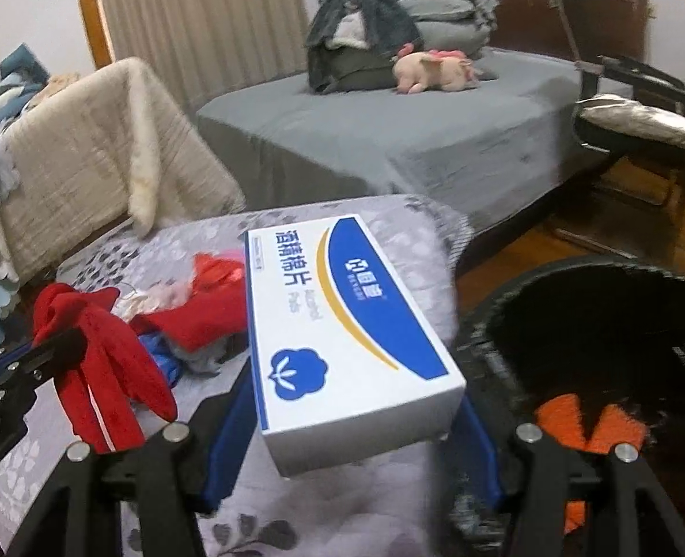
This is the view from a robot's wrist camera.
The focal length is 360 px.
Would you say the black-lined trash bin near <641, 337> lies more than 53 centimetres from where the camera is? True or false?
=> False.
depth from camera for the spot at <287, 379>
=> Around 9 centimetres.
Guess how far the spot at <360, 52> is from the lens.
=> Around 123 centimetres.
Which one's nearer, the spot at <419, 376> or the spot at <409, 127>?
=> The spot at <419, 376>.
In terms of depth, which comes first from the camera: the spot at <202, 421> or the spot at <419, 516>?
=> The spot at <202, 421>.
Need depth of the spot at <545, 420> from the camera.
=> Around 28 centimetres.
